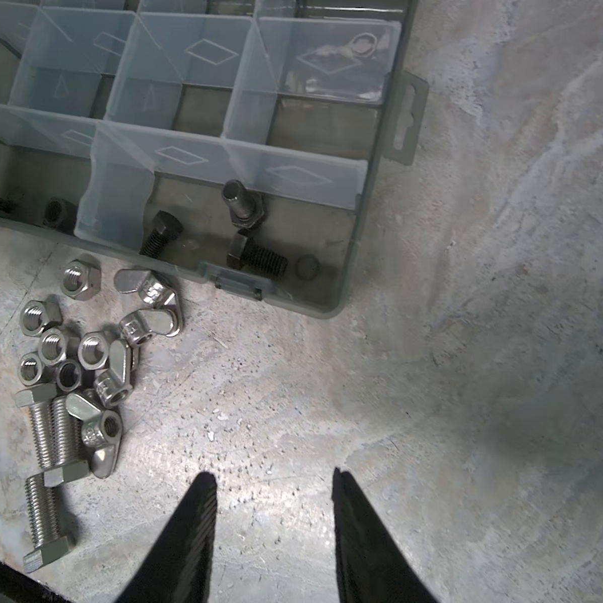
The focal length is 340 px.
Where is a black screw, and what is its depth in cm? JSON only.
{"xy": [245, 254], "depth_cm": 19.8}
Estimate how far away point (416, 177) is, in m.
0.203
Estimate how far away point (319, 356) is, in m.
0.201
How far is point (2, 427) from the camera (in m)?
0.246
